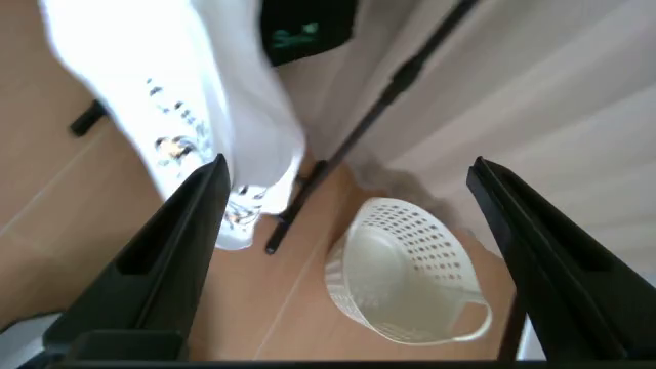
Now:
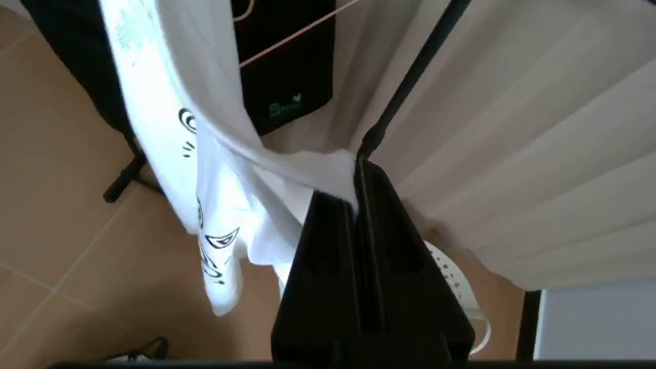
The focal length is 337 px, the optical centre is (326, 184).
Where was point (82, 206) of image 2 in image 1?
[43, 137]
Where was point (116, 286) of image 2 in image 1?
[79, 231]
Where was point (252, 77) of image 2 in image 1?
out of view
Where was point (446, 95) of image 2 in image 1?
[488, 42]
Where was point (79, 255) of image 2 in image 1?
[37, 192]
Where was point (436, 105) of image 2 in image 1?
[473, 54]
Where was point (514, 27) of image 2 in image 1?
out of view
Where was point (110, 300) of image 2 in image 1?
[70, 246]
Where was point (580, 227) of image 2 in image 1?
[604, 215]
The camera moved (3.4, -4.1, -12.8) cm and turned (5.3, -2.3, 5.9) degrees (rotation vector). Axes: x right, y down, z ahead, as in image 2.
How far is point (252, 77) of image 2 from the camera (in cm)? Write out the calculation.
Match in image 1: out of view, so can't triangulate
Estimated depth ~ 68.2 cm
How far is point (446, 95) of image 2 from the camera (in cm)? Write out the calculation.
Match in image 1: (488, 42)
Lens distortion: small
Without the rotation = (488, 42) rotated by (-5.3, 2.3, -5.9) degrees = (485, 59)
Disparity in x = 485 - 446 = 39 px
Pixels from centre = 485 - 326 = 159 px
Depth = (focal length * move right - pixels from centre * move ahead) / disparity = (337 * 3.4 - 159 * (-12.8)) / 39 = (1145.8 - (-2035.2)) / 39 = 3181 / 39 = 81.6 cm
